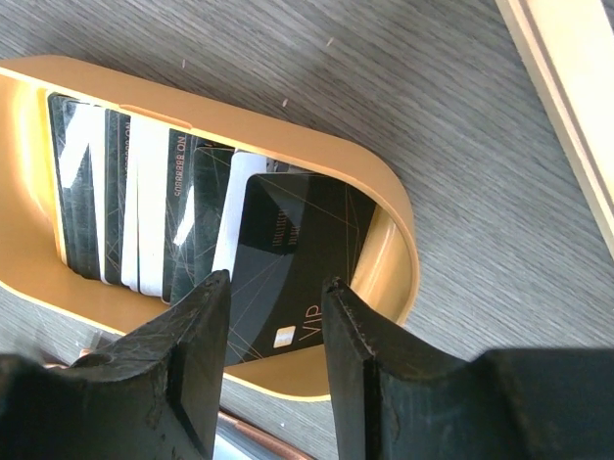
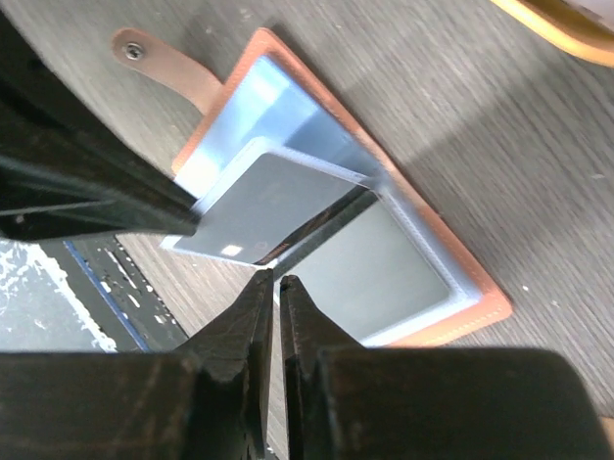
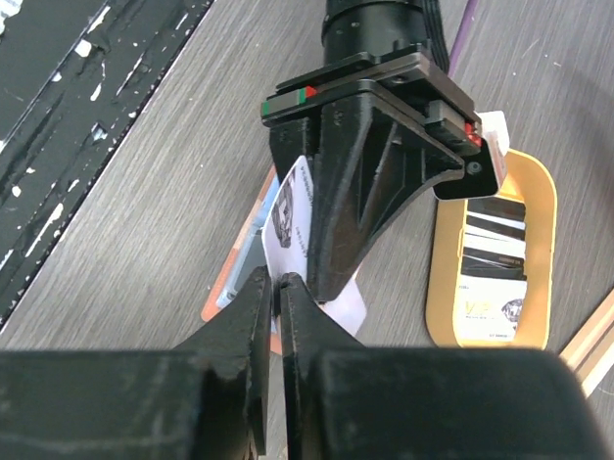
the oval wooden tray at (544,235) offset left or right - 240 mm to the right
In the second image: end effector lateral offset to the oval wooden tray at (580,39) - 73 mm to the right
